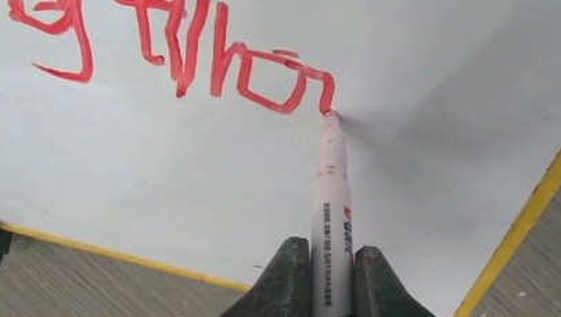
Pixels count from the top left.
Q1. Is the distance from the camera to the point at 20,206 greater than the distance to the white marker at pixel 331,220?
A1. Yes.

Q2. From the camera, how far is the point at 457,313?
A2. 24.9 cm.

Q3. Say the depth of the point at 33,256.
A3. 34.6 cm.

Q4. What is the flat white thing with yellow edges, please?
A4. A whiteboard

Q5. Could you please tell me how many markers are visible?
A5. There is one marker visible.

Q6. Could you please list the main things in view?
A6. Marker, whiteboard, red writing, black gripper fingers

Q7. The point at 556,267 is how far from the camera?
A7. 29.1 cm.

